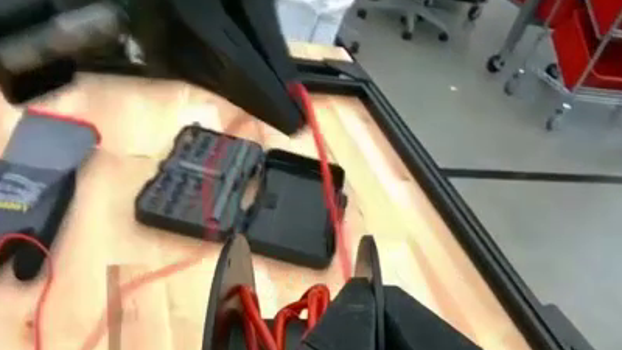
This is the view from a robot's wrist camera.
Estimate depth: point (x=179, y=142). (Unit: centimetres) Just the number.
54.2
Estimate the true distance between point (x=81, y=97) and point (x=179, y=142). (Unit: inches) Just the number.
5.8
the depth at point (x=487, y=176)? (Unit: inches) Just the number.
90.9
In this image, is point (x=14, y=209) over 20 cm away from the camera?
Yes
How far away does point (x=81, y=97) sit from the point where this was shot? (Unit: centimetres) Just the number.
59.7
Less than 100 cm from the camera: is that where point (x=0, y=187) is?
Yes
